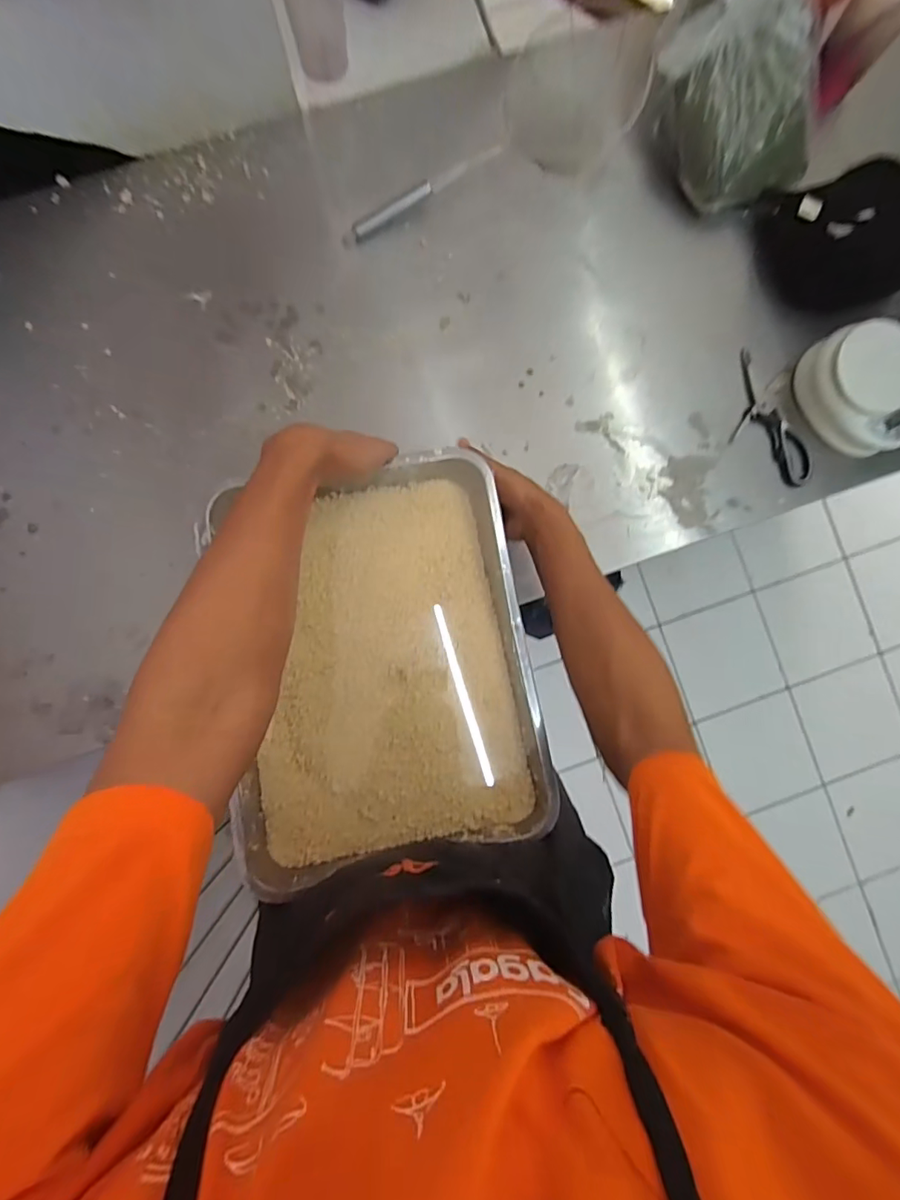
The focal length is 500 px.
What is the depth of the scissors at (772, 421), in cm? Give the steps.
Opposite edges: (739, 359), (810, 476)
Real span parallel to the image plane ≈ 18.0 cm
Span in the image = √((810 − 739)² + (476 − 359)²) = 137 px
Distance = focal length × real span ÷ span in the image = 500 × 18.0 ÷ 137 = 65.7 cm
